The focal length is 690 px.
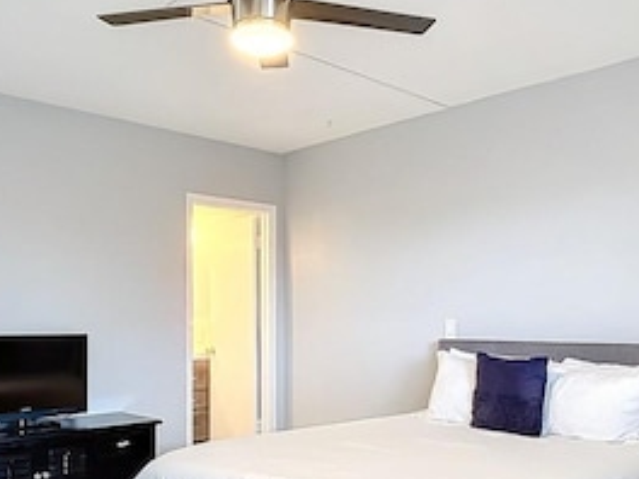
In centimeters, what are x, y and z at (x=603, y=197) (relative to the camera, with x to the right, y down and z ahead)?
(159, -22, 387)

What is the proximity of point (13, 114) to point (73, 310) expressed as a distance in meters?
1.29

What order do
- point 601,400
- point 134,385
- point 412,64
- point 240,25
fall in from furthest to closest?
point 134,385, point 412,64, point 601,400, point 240,25

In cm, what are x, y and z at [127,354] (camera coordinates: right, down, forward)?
(-134, 82, 481)

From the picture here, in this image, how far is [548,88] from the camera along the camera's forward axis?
13.7ft

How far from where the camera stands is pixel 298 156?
580 centimetres

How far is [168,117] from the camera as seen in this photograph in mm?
4873

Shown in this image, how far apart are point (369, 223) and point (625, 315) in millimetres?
2018

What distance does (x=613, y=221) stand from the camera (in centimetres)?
381

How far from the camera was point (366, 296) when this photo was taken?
5124mm

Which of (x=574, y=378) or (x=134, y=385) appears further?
(x=134, y=385)

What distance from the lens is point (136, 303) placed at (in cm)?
488

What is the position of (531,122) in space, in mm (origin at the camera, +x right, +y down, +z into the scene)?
(1292, -695, 4253)

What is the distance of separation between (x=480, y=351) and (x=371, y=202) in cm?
149

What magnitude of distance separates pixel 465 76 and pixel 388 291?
1.62 metres

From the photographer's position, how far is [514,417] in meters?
3.29

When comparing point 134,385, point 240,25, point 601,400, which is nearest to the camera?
point 240,25

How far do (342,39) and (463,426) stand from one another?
2.06m

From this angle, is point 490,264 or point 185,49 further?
point 490,264

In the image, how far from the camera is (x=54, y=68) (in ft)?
13.1

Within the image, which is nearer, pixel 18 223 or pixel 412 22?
pixel 412 22

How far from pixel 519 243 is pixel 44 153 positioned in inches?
121

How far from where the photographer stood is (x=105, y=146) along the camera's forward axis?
4831 mm
